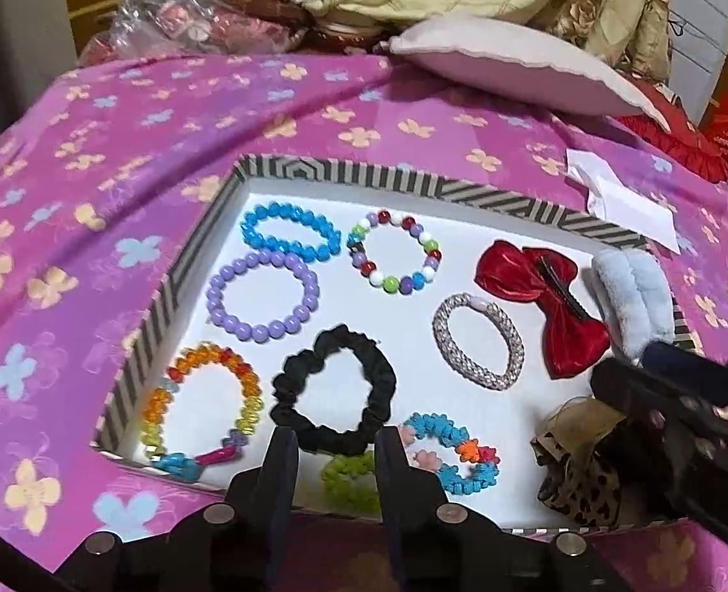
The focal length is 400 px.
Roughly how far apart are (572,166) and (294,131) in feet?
1.00

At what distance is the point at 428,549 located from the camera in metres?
0.07

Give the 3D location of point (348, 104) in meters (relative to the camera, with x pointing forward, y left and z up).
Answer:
(0.447, 0.015, 0.237)

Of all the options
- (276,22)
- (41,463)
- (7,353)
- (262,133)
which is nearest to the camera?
(41,463)

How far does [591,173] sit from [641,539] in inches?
14.13

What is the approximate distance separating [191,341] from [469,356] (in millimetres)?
160

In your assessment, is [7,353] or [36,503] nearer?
[36,503]

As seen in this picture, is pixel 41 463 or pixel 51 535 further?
pixel 41 463

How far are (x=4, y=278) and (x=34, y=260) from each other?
0.03 m

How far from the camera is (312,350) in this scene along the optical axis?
0.21m

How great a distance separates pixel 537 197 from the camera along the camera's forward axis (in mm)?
354

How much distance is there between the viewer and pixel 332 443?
0.17 m

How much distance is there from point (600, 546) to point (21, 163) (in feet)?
2.22

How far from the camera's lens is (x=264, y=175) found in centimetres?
28.8

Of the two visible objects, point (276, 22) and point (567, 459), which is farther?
point (276, 22)

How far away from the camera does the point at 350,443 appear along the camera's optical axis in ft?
0.57

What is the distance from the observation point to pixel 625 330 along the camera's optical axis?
0.22 m

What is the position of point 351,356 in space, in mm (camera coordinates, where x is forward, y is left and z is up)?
(214, 7, -33)

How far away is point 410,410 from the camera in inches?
7.75

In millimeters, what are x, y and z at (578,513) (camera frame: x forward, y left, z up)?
(160, -114, -108)

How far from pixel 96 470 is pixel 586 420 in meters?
0.26

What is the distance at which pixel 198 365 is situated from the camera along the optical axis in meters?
0.20

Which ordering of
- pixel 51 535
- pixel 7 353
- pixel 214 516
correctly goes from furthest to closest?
pixel 7 353 → pixel 51 535 → pixel 214 516
